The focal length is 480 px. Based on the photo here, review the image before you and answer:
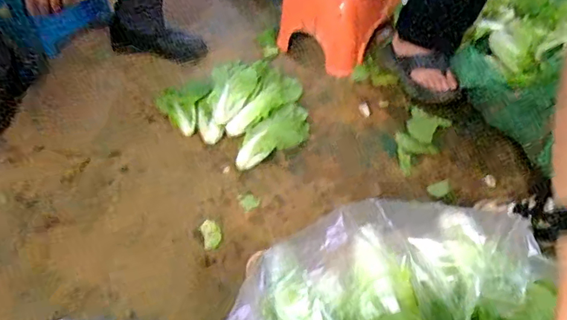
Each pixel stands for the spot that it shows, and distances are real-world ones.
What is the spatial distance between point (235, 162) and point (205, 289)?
0.925 feet

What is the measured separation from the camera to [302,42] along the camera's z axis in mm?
1277

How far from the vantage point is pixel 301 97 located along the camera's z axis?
4.000 ft

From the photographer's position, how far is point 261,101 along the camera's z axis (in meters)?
1.16

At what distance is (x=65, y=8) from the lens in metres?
1.28

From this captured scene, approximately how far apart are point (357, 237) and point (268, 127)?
61.9 centimetres

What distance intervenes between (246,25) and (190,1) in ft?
0.62

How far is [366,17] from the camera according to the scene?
1.22 meters

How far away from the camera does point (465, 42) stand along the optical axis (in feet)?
4.03

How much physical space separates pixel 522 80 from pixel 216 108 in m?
0.66

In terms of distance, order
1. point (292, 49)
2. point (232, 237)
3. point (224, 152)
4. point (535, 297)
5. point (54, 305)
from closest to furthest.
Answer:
point (535, 297) → point (54, 305) → point (232, 237) → point (224, 152) → point (292, 49)

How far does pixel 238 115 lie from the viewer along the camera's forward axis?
111.0cm

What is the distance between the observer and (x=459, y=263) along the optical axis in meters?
0.49

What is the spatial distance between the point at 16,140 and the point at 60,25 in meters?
0.33

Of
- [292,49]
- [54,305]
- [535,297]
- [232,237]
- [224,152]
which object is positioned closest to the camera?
[535,297]

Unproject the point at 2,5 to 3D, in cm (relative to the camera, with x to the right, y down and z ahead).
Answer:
(-65.6, -36.0, 116.3)

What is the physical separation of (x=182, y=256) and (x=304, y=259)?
0.48m

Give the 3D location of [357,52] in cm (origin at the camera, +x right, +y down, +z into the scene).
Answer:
(19.5, -28.4, 126.8)

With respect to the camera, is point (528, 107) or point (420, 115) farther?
point (420, 115)

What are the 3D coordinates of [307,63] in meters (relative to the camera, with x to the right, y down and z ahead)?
(0.063, -0.255, 1.280)

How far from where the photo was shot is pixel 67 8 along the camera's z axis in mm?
1294

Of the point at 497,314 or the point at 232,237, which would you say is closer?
the point at 497,314
